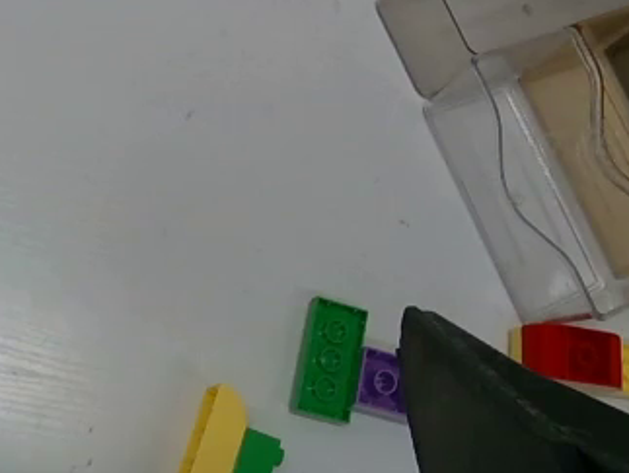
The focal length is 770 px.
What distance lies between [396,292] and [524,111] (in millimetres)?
162

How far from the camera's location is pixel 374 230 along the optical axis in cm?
46.0

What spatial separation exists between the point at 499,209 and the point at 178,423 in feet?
0.74

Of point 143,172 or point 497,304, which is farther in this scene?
point 497,304

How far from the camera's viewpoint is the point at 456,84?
460mm

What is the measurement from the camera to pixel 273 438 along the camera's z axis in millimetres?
376

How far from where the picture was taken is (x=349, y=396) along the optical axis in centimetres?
41.6

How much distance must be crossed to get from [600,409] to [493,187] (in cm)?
38.6

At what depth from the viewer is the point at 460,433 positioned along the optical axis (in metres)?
0.11

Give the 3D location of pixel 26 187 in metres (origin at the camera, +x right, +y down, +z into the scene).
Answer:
(-0.152, -0.026, 0.389)

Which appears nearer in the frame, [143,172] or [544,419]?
[544,419]

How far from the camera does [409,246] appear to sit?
18.36 inches

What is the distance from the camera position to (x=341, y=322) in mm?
425

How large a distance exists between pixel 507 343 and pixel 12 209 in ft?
0.97

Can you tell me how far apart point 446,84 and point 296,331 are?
0.17 m

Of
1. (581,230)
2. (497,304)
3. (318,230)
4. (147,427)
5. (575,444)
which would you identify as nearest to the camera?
(575,444)

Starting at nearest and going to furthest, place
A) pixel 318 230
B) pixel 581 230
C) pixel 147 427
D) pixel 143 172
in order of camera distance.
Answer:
pixel 147 427 < pixel 143 172 < pixel 318 230 < pixel 581 230

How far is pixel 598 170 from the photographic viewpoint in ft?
1.62

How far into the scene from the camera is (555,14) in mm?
559

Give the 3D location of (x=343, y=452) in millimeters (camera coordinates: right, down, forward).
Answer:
(15, 117, 419)

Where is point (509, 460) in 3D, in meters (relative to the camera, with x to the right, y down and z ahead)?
(0.023, 0.027, 0.096)

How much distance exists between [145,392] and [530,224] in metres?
0.24

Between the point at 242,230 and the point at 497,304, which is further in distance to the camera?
the point at 497,304
